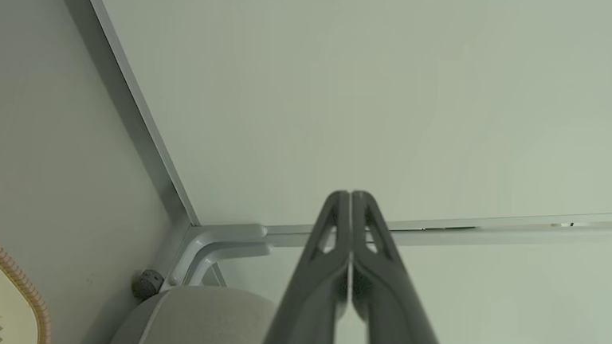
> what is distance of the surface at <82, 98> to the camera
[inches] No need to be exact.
28
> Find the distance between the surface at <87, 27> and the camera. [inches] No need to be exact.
29
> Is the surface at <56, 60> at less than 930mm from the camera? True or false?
True
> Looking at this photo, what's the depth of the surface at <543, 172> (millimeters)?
751
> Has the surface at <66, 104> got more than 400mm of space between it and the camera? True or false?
True
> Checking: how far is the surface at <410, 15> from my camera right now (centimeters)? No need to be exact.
61
